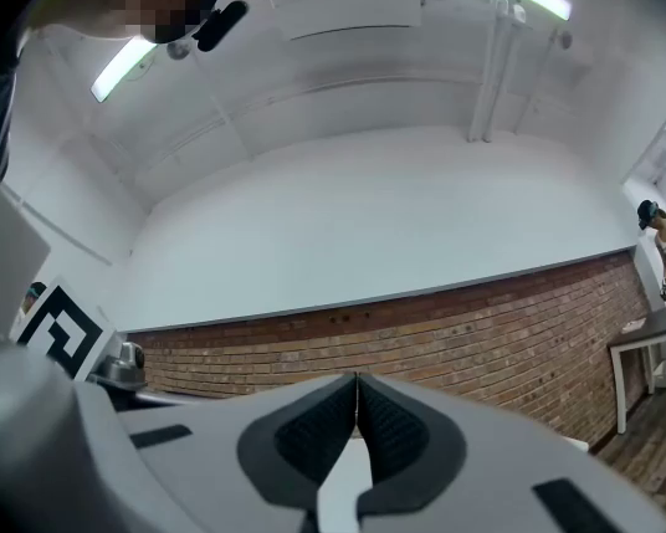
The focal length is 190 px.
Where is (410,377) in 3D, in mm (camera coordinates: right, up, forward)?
(378, -552, 792)

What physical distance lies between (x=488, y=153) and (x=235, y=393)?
9.070 ft

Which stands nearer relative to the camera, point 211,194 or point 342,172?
point 342,172

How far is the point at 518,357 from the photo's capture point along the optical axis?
663mm

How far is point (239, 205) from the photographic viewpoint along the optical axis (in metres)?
1.552

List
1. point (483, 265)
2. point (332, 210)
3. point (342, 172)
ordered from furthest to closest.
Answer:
point (342, 172) > point (332, 210) > point (483, 265)

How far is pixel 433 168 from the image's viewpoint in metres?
1.272

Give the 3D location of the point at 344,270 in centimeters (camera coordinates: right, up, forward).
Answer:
(6.3, -2.0, 100.4)

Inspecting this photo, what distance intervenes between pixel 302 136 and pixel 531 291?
2.391 m

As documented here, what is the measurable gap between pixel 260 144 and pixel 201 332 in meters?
1.877

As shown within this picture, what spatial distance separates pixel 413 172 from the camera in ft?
4.225

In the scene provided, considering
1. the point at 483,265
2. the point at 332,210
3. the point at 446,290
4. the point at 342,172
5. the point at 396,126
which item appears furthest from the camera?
the point at 396,126

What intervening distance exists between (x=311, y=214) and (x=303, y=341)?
817mm

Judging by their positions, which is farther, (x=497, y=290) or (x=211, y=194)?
(x=211, y=194)

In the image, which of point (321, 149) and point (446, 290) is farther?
point (321, 149)

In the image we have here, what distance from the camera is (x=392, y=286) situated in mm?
899

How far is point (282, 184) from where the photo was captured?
153.6 cm

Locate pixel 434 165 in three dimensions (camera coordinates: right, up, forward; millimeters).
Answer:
(785, 825, 1286)

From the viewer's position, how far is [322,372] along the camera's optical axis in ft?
2.979

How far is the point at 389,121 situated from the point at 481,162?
1.009m

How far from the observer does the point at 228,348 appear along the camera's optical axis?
109.7cm

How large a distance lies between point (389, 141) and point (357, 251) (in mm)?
1290

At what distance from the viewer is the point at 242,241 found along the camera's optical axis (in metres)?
1.313
